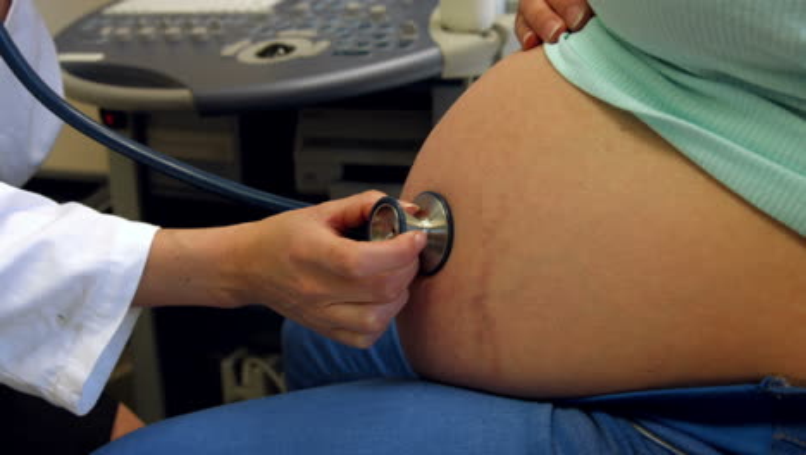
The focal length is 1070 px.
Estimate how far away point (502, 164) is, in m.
0.522
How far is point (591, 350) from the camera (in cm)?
48.5
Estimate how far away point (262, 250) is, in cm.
52.4
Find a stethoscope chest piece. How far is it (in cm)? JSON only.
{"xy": [419, 221], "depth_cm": 52.3}
